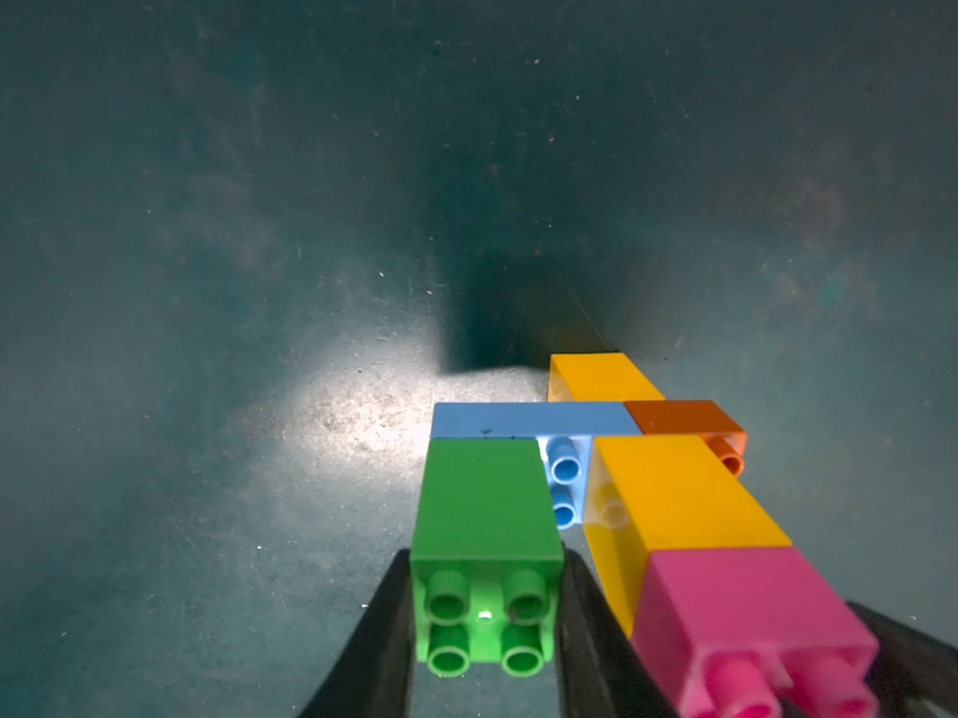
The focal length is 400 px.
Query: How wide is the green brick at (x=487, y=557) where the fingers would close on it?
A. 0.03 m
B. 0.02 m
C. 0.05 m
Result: A
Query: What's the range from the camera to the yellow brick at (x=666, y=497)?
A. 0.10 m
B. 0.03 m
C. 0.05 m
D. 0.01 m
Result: A
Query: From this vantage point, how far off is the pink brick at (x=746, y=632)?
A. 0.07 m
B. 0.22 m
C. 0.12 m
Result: A
